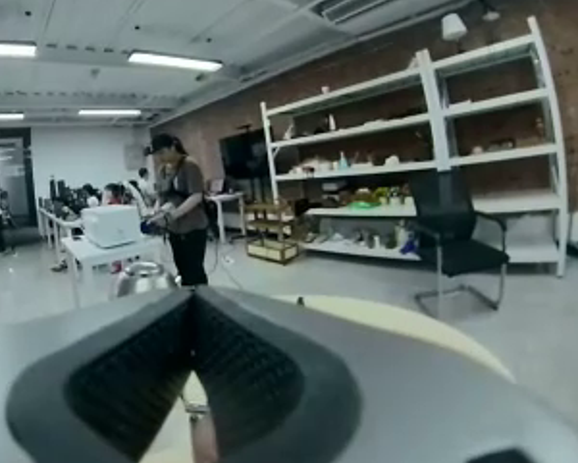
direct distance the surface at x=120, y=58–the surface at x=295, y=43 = 2.36 meters
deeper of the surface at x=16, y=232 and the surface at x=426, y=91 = The surface at x=16, y=232
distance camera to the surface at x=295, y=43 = 3.43 meters
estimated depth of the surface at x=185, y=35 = 2.61 meters
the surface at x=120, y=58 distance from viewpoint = 2.57 meters
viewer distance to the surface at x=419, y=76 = 2.42 meters
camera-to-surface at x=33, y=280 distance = 2.68 meters
